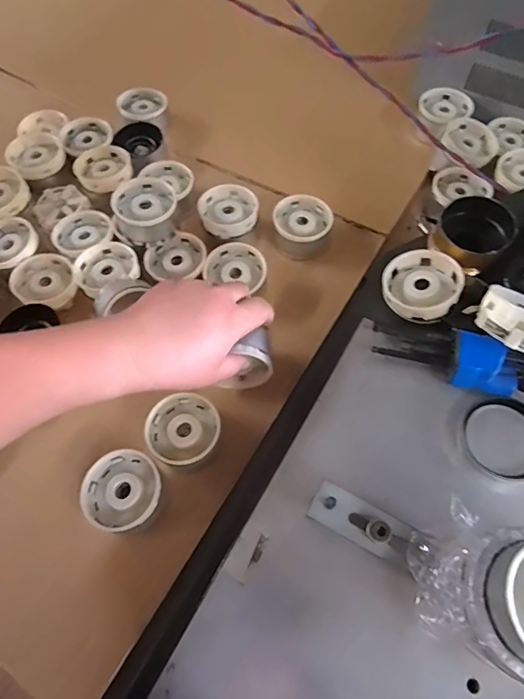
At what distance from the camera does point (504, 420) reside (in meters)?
0.36

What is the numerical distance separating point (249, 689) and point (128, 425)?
0.789 feet

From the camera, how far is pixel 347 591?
11.99 inches

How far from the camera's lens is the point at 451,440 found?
361 mm

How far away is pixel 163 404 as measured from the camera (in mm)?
416

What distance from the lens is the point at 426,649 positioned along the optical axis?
0.30 meters

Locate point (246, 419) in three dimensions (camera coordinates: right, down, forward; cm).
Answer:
(-1.5, 6.8, 43.4)

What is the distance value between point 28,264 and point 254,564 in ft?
1.29

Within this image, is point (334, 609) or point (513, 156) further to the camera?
point (513, 156)

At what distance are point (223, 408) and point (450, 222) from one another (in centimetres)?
28.7

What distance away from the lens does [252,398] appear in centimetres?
44.3

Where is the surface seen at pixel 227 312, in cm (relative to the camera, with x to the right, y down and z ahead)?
(-2.7, -2.9, 34.8)

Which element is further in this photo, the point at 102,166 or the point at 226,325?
the point at 102,166

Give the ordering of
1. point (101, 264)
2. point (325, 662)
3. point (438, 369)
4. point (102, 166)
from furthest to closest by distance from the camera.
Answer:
point (102, 166), point (101, 264), point (438, 369), point (325, 662)

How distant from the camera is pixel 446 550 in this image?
29.4 centimetres

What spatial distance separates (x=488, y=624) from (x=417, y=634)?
0.187 ft

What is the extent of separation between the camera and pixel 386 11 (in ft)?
2.57

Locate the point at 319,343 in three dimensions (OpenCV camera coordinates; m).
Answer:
(0.061, -0.006, 0.472)

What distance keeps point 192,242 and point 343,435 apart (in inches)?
10.93

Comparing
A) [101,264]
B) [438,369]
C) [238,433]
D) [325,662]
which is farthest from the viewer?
[101,264]

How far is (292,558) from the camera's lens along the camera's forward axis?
31.7 cm

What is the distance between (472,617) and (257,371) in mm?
256

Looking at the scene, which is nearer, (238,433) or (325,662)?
(325,662)
